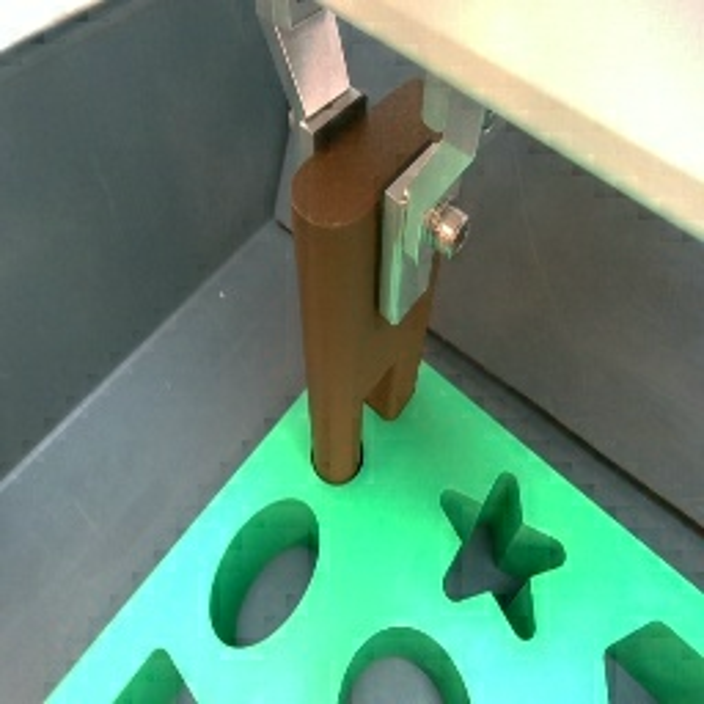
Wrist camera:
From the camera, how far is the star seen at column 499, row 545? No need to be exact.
Depth: 23 cm.
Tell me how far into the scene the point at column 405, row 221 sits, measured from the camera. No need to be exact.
That's 11 cm.
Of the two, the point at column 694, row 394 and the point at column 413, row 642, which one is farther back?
The more distant is the point at column 694, row 394.
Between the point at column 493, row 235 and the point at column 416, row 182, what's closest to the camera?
It's the point at column 416, row 182.
